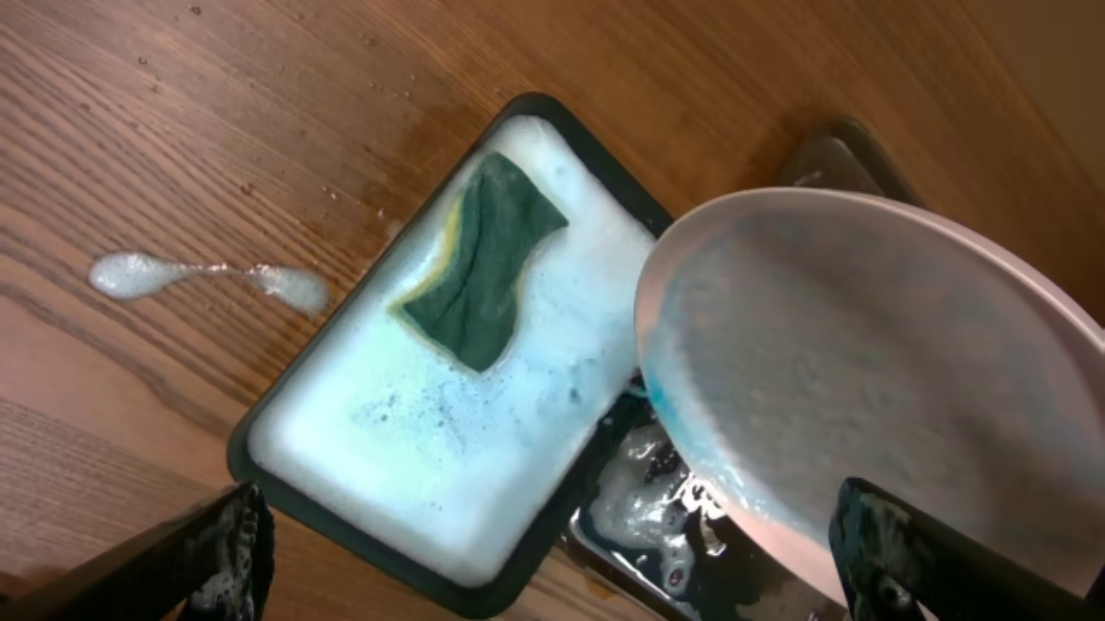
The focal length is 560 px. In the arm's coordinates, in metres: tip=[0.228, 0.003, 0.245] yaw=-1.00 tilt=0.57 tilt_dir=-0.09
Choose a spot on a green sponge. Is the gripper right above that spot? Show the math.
Green sponge: pixel (458, 307)
Going straight down, the gripper lands at: (395, 360)
Gap right in the image ≈ 0.037 m
Gap up in the image ≈ 0.031 m
Image right, in the arm's axes = (cos(yaw), sin(yaw)) = (cos(-1.00), sin(-1.00)) = (0.540, -0.841)
Image up, in the arm's axes = (-sin(yaw), cos(yaw)) = (0.841, 0.540)
Move = gap right × image right + gap up × image up = 0.037 × (0.540, -0.841) + 0.031 × (0.841, 0.540) = (0.046, -0.014) m
New position = tip + move = (0.228, 0.003) + (0.046, -0.014) = (0.274, -0.011) m
Length of the move = √(0.046² + (-0.014)²) = 0.048 m
Lined up (within 0.02 m)? 0.048 ≥ 0.02, so no
